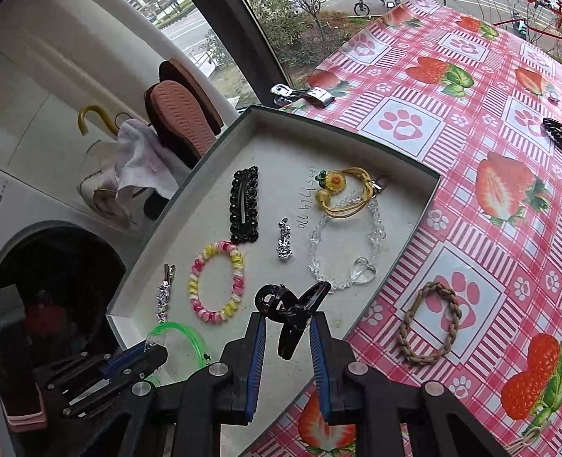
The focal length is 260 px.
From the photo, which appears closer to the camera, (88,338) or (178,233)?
(178,233)

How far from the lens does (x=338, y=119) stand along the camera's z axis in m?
0.261

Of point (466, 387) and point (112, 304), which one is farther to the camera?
point (112, 304)

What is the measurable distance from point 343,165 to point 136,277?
0.248 metres

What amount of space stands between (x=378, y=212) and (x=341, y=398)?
16.4cm

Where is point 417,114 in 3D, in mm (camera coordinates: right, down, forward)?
(143, -126, 227)

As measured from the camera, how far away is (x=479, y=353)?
13.3cm

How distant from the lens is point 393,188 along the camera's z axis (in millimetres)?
203

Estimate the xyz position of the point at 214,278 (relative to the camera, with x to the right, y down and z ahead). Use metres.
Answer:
(-0.063, 0.046, 0.232)

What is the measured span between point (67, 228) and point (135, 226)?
0.210 m

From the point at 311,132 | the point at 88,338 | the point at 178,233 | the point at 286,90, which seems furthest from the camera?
the point at 88,338

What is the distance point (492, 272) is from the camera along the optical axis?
15.0 cm

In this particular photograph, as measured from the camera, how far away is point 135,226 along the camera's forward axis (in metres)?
0.657

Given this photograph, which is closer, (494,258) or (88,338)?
(494,258)

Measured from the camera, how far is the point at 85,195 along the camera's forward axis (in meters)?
0.509

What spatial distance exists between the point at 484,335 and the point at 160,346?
26.9 cm

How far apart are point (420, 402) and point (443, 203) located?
0.589 ft

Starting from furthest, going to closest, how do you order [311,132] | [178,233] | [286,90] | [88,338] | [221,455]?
[88,338], [286,90], [178,233], [311,132], [221,455]

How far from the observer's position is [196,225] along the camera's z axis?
0.879 feet

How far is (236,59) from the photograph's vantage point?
598mm

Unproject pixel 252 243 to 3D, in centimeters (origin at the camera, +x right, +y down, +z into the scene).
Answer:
(-2.5, 1.3, 23.2)

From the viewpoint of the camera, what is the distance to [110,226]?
25.71 inches

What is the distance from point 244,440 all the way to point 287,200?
225 mm
